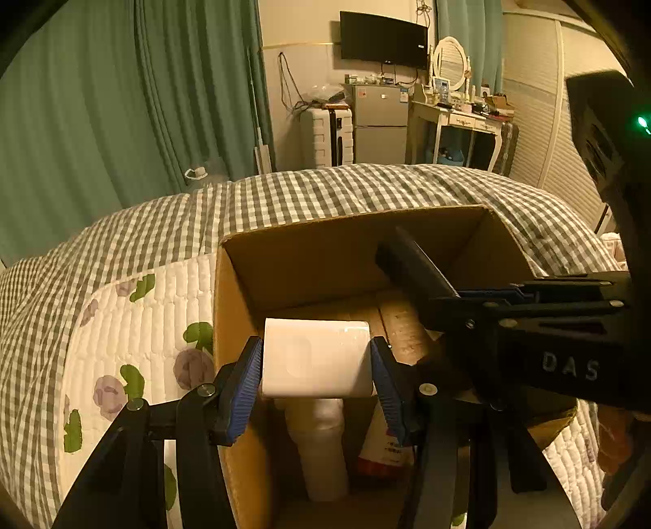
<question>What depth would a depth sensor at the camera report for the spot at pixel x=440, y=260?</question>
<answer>0.23 meters</answer>
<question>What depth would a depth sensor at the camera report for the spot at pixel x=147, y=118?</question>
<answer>1.30 meters</answer>
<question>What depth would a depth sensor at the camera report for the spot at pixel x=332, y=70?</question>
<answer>1.38 meters</answer>
